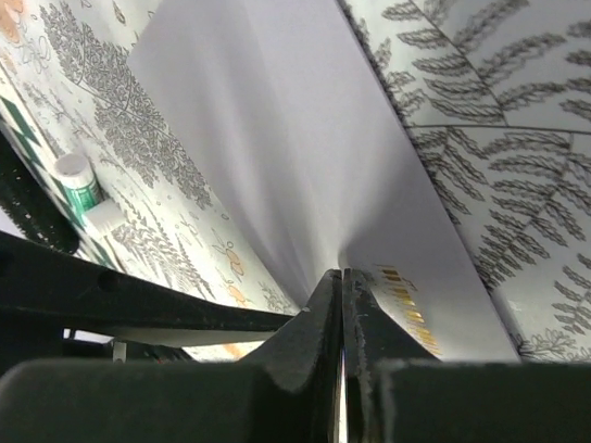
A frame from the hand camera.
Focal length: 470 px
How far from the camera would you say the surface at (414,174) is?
I'd estimate 4 in.
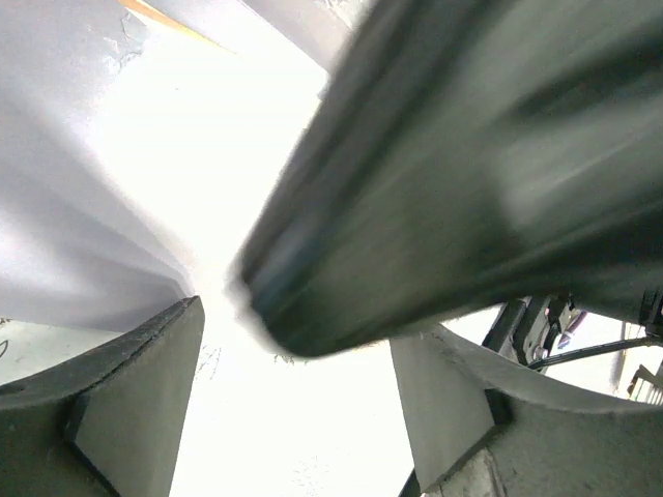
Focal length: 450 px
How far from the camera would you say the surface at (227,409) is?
I'd estimate 7 in.
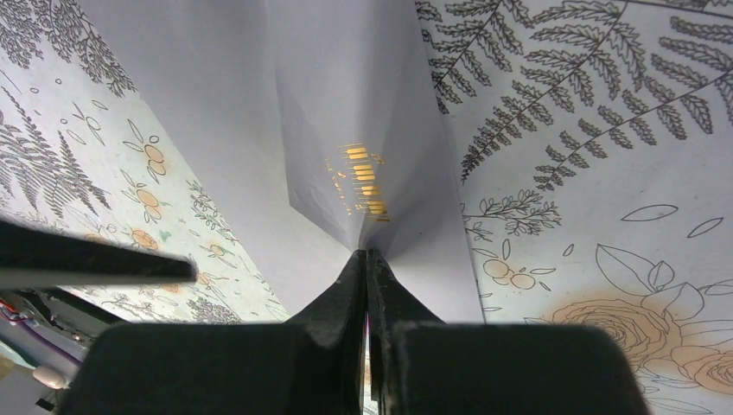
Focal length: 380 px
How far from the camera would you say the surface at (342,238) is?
I'd estimate 6 in.
